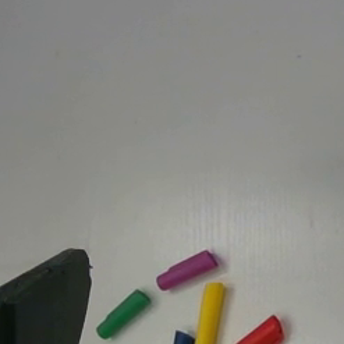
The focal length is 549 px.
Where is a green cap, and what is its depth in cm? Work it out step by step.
Pixel: (122, 313)
Edge pixels: (101, 338), (145, 293)
Apparent size = √((145 - 101)² + (338 - 293)²) = 63 px
Real size ≈ 4.3 cm
Depth = focal length · real size / apparent size = 549 · 4.3 / 63 = 37.5 cm
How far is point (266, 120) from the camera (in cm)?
35.4
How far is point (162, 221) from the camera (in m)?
0.37
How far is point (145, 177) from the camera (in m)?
0.39
